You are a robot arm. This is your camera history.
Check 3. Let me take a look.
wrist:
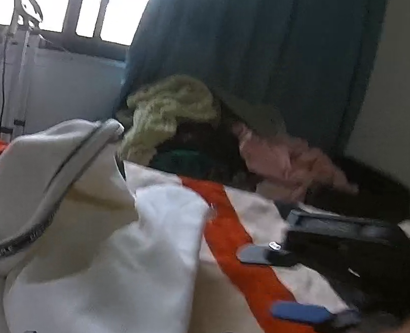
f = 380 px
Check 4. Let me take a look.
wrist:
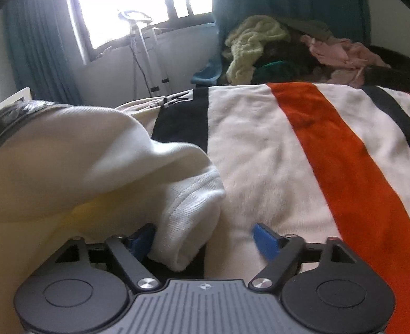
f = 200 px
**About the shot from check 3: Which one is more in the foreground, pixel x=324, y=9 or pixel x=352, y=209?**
pixel x=352, y=209

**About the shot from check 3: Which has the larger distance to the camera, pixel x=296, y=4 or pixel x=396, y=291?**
pixel x=296, y=4

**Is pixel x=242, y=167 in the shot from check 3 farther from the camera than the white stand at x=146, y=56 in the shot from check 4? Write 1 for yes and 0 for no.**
1

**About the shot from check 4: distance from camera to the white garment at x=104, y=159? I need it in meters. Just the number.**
0.12

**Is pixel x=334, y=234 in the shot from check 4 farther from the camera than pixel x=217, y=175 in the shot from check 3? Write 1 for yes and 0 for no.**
0

